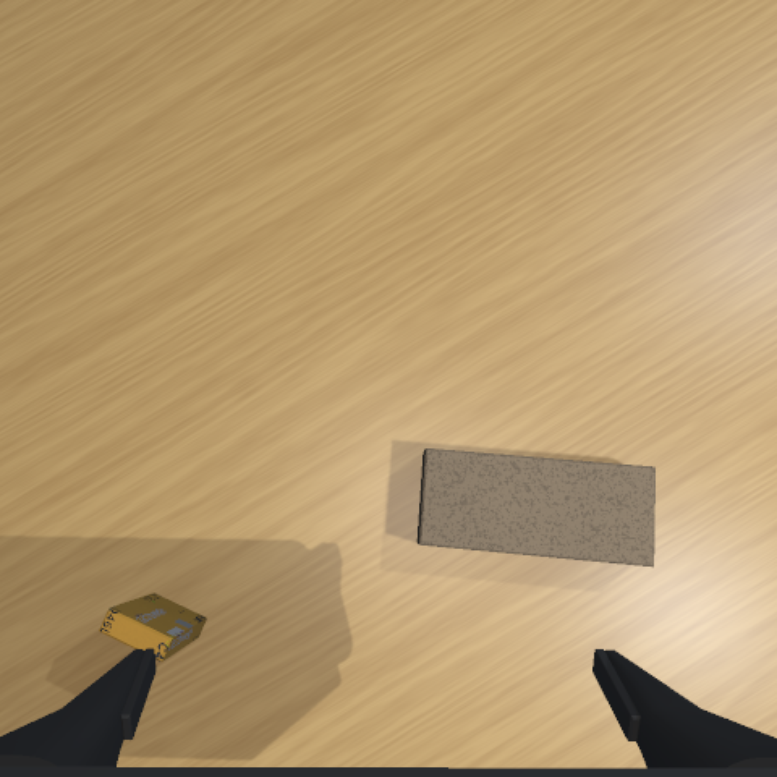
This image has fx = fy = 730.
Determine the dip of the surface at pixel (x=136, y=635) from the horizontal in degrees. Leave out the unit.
1
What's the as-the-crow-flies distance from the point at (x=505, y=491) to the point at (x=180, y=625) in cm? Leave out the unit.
13
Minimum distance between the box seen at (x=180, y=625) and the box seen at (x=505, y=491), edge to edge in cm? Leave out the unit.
9
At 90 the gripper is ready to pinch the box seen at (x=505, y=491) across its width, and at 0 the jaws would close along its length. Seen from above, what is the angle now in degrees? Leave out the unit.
5
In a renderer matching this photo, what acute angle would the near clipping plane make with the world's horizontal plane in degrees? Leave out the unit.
10
